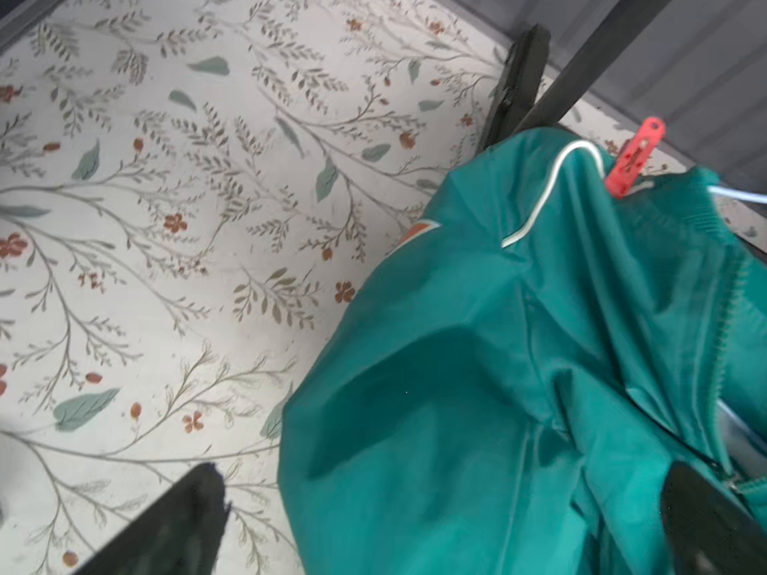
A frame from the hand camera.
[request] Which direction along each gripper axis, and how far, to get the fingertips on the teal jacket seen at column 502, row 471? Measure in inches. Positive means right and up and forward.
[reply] (0.9, -2.1, 1.6)
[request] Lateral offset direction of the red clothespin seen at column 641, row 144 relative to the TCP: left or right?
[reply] right
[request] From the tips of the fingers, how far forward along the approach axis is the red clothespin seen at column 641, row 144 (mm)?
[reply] 174
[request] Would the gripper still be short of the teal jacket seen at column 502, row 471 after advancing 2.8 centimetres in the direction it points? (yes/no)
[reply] yes
